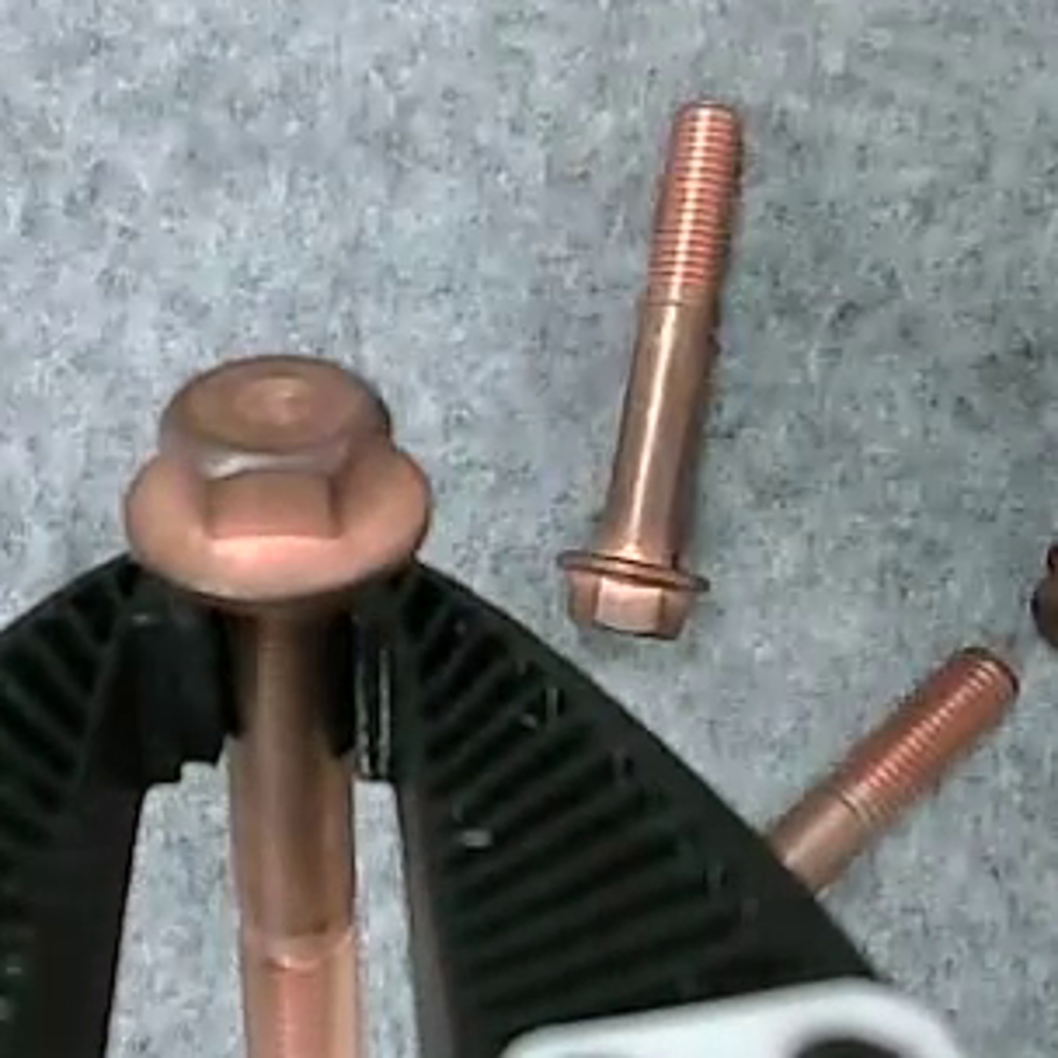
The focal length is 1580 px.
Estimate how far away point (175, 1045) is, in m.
0.218
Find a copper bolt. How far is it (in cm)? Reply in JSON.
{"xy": [628, 582], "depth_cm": 20.4}
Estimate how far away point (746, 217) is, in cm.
22.2
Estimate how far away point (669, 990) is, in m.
0.083
